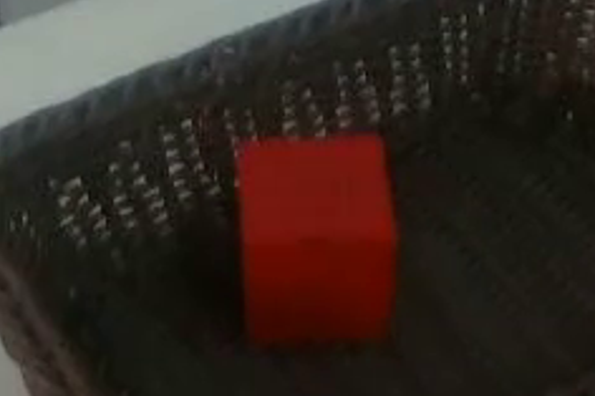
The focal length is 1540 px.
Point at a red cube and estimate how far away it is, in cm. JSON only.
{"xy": [311, 195], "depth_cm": 50.0}
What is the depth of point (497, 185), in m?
0.57
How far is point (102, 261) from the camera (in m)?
0.55
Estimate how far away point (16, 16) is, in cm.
67.8
